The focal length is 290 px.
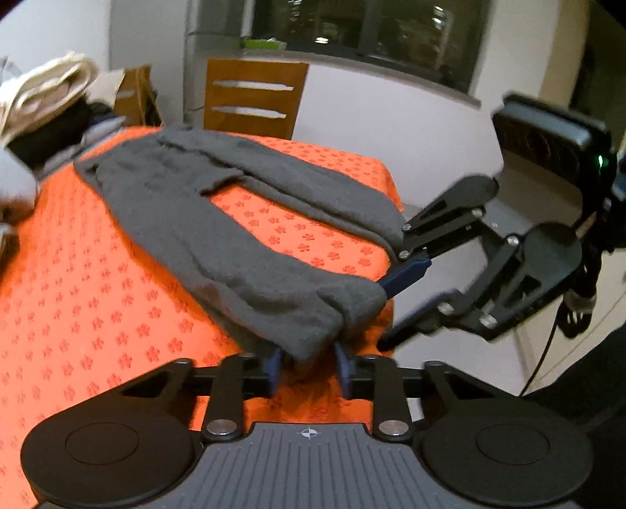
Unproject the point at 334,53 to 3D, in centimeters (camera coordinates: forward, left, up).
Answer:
(135.8, -14.8, 126.7)

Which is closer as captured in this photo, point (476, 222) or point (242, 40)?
point (476, 222)

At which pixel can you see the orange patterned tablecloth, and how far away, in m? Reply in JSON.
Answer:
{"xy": [78, 274], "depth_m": 0.208}

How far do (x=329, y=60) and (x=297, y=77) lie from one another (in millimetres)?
686

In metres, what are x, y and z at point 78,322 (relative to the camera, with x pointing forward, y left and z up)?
(0.175, 0.181, -0.039)

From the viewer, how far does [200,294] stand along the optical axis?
0.653 feet

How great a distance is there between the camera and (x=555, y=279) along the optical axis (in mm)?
118

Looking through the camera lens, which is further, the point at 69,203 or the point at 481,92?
the point at 481,92

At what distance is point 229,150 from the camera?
15.07 inches

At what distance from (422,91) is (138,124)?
1.460 meters

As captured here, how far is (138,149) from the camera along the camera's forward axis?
1.259 ft

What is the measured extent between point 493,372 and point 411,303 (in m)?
0.513

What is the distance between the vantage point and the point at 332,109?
1524mm

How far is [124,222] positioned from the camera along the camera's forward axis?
0.826 feet

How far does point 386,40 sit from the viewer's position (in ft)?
4.104

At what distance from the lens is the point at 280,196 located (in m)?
0.322

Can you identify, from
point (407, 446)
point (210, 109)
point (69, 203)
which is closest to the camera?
point (407, 446)

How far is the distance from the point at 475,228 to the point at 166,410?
0.673 ft
